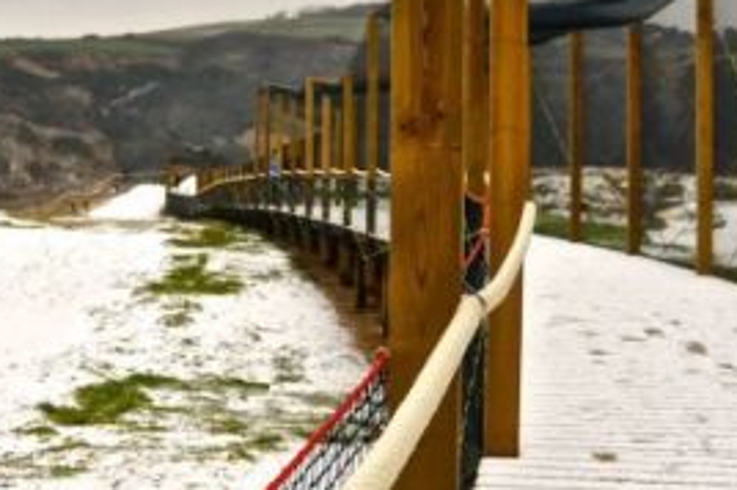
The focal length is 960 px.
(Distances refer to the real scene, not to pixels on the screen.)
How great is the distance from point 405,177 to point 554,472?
11.4ft

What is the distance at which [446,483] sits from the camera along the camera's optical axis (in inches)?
112

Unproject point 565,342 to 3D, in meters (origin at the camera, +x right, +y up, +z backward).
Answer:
(1.72, -0.90, -9.23)

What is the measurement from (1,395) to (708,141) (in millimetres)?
8963

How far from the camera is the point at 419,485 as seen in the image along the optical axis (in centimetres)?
276

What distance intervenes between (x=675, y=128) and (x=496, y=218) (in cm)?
5550

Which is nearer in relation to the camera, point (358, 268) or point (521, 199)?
point (521, 199)

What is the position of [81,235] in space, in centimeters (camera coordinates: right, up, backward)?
(-689, 24, -2235)

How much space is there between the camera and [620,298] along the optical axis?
1179 centimetres

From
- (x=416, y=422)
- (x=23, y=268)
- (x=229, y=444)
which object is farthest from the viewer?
(x=23, y=268)

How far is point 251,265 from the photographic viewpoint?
61.9ft

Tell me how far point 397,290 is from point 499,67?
10.9 ft

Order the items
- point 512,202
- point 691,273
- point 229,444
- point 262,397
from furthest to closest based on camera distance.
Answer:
point 691,273, point 262,397, point 229,444, point 512,202

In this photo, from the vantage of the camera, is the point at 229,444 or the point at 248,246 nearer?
the point at 229,444

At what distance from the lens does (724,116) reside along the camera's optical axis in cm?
5846

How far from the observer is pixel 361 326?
14069 mm

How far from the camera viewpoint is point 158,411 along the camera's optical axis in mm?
8713

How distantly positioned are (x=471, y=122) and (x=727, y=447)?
20.4ft

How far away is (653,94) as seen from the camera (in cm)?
5841

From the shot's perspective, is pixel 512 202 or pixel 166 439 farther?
pixel 166 439

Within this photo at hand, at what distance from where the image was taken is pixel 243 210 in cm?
2982

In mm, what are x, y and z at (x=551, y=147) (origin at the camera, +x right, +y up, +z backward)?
(11511, 6305, -67445)

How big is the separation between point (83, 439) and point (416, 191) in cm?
592
